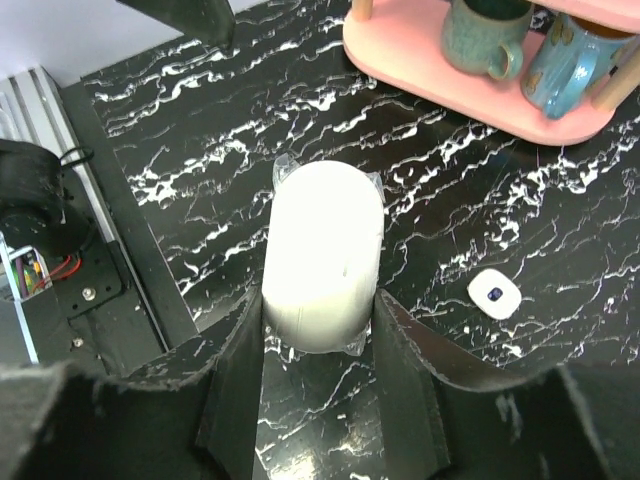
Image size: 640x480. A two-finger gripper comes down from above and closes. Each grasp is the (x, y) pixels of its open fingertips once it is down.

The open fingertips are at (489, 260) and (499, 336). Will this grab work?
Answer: Yes

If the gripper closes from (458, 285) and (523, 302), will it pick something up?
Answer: Yes

